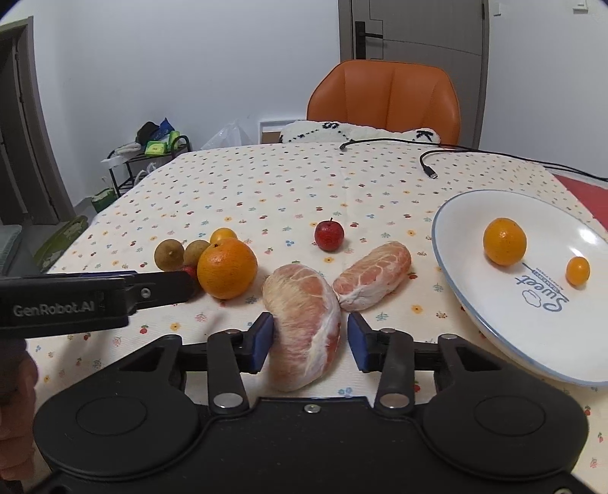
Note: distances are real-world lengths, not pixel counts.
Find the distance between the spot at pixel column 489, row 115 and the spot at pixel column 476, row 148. 262 mm
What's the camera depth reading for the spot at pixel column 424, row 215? 268 mm
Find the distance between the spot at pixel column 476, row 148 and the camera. 1524 mm
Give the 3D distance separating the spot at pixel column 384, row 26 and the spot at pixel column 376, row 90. 855 mm
